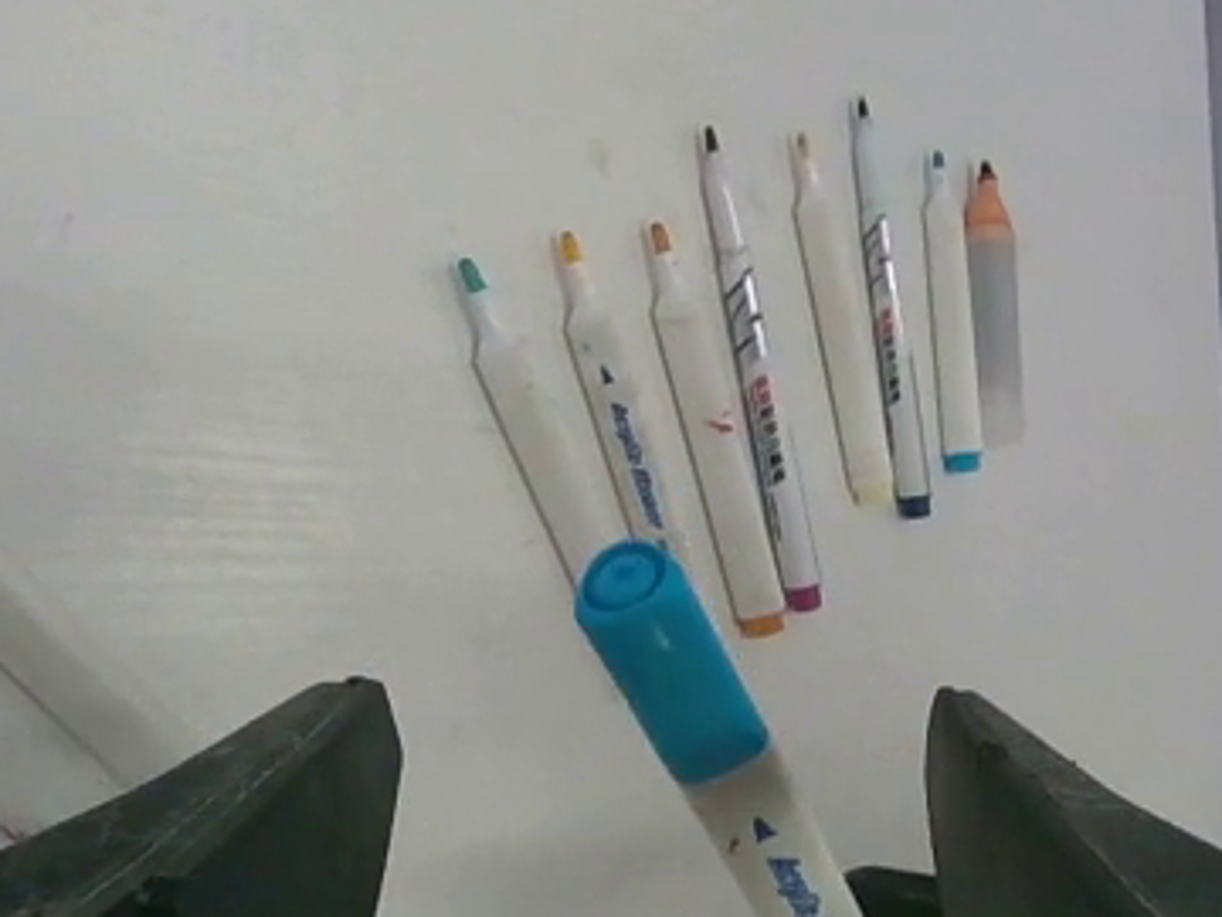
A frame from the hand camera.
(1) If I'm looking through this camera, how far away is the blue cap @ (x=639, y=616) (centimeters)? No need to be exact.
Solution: 14 cm
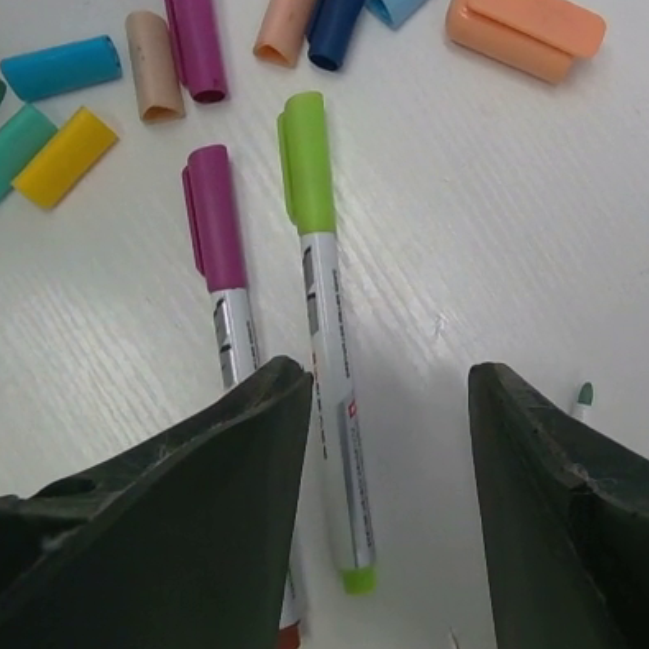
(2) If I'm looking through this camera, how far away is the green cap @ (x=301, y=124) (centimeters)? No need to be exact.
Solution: 18 cm
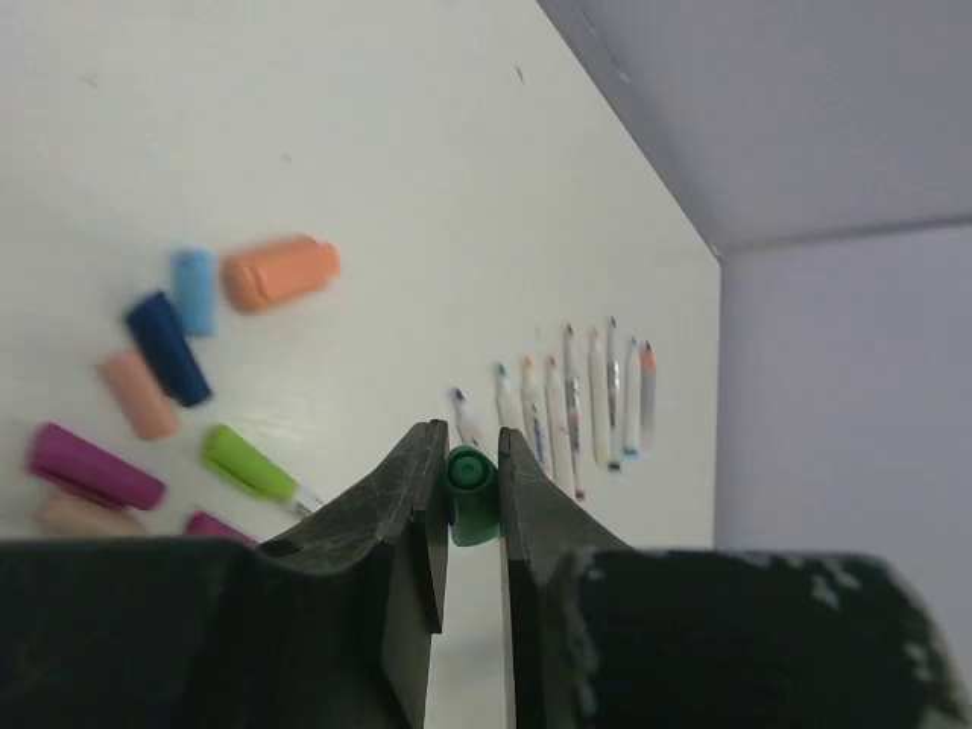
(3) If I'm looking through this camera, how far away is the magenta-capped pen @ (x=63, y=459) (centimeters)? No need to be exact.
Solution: 17 cm
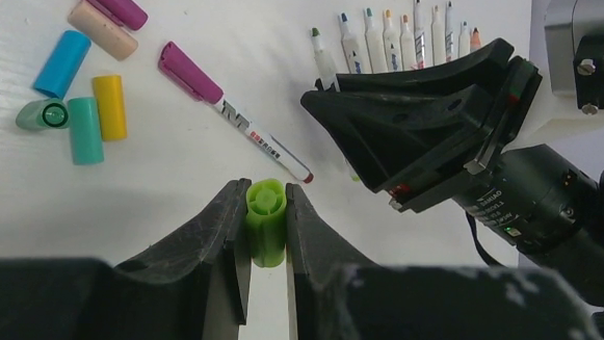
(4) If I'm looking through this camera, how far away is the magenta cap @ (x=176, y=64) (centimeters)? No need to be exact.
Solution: 21 cm
